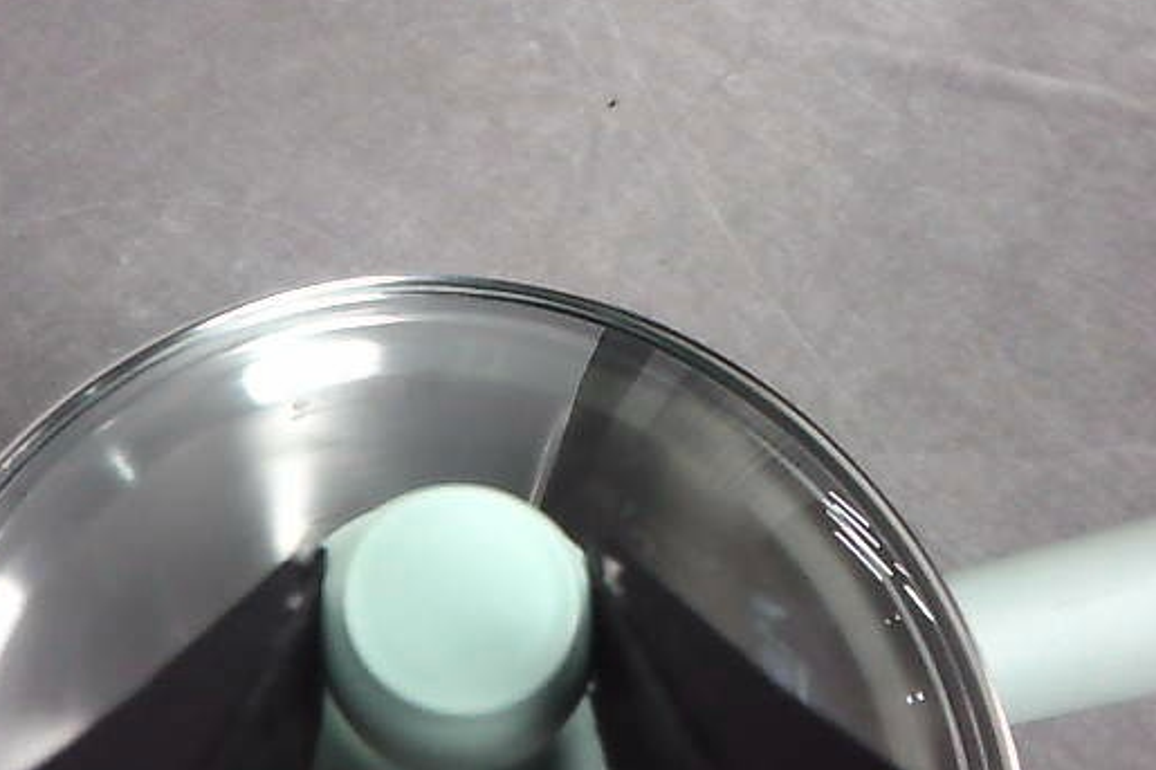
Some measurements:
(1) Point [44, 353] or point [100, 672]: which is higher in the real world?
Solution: Point [100, 672]
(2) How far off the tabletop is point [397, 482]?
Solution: 13.5 centimeters
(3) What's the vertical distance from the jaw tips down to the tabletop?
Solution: 17.5 centimeters
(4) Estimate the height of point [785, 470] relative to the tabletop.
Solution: 14.9 centimeters
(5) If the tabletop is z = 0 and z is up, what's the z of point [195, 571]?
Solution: 13.6 centimeters
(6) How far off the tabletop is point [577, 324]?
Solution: 14.7 centimeters
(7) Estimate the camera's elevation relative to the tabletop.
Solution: 29.1 centimeters
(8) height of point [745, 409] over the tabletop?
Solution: 14.9 centimeters
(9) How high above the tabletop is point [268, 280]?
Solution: 0.0 centimeters
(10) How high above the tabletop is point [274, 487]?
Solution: 13.6 centimeters
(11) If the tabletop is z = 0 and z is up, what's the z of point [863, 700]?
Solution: 14.3 centimeters
